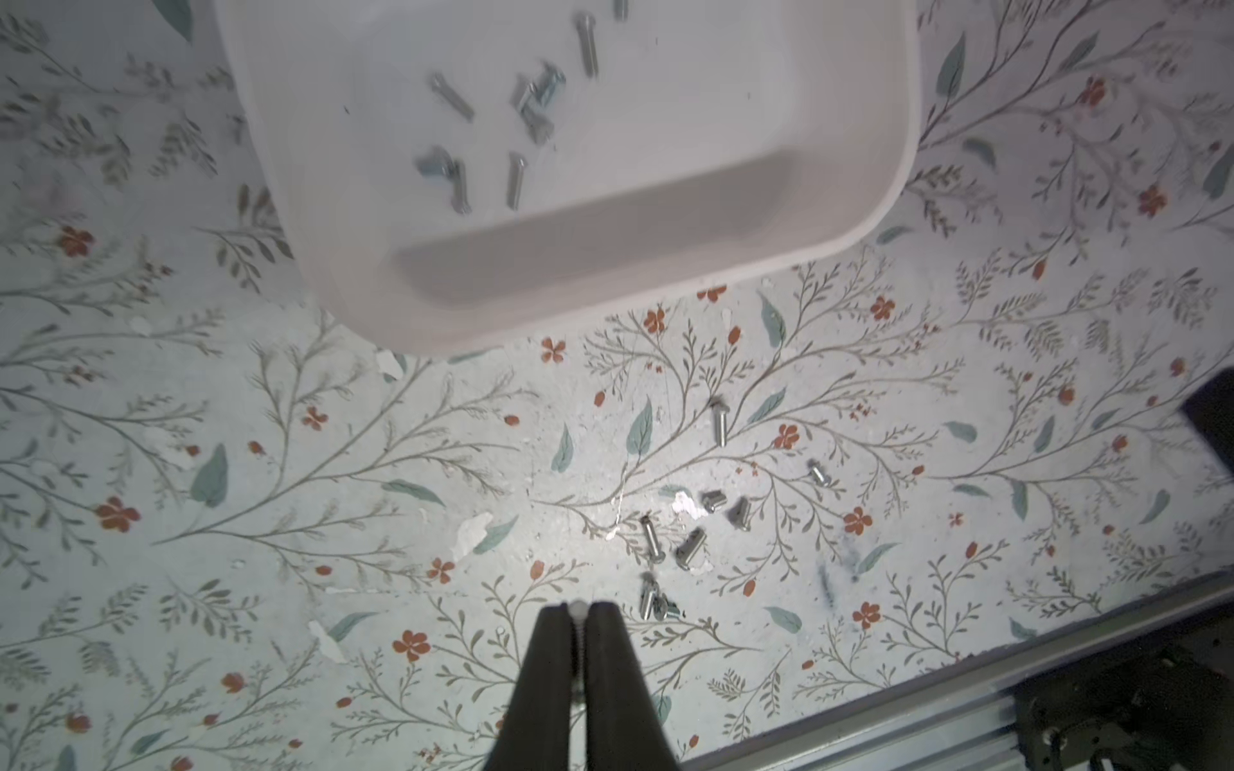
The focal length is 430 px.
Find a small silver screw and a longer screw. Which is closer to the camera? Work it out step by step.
Small silver screw: pixel (439, 84), depth ≈ 19.9 cm
Longer screw: pixel (648, 528), depth ≈ 24.7 cm
Depths: 19.9 < 24.7
Closer to the camera: small silver screw
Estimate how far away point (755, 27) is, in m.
0.207
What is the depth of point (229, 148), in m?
0.200
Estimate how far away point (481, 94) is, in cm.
20.2
